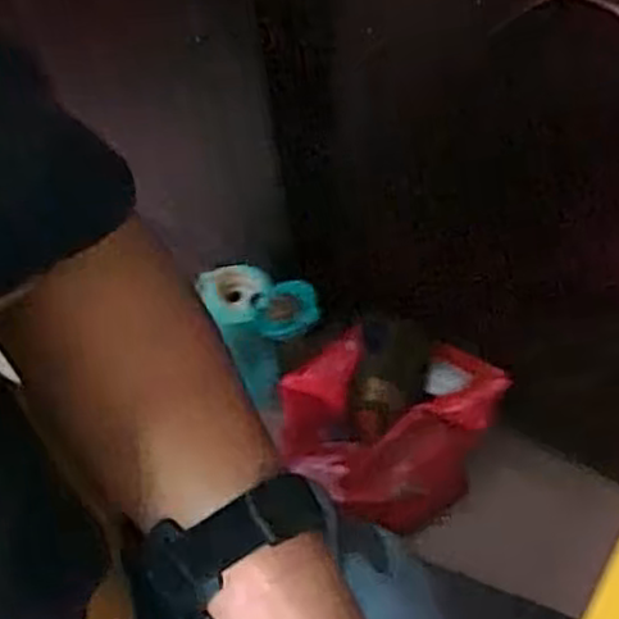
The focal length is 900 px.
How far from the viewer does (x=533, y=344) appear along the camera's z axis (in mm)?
829

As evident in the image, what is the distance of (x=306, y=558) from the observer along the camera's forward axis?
13.14 inches

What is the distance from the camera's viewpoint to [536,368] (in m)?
0.84

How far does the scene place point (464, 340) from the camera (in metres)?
0.86

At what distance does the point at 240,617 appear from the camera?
1.094ft

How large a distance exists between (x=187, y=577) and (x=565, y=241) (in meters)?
0.53

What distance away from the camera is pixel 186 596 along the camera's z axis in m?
0.35

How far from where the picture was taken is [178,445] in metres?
0.35

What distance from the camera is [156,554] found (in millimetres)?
350

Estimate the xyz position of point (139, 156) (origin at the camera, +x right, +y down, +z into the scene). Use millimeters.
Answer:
(-146, -128, 827)

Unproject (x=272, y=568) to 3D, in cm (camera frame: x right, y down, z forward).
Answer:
(-1.3, 9.6, 32.6)

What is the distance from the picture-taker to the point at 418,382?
35.29 inches

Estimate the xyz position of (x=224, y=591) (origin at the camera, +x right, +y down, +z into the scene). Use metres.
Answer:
(-0.032, 0.109, 0.339)
